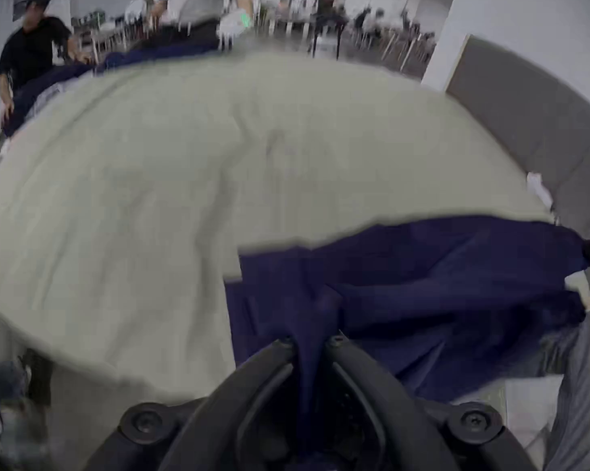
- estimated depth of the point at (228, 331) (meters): 0.182
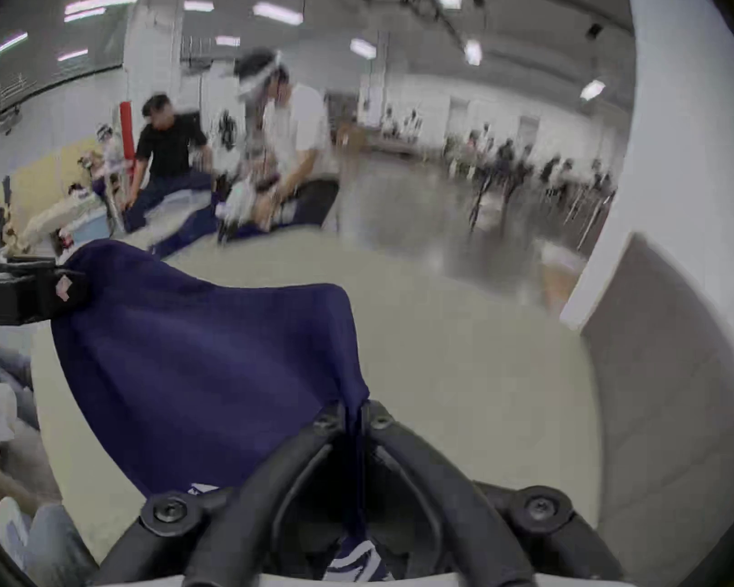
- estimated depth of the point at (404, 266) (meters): 0.884
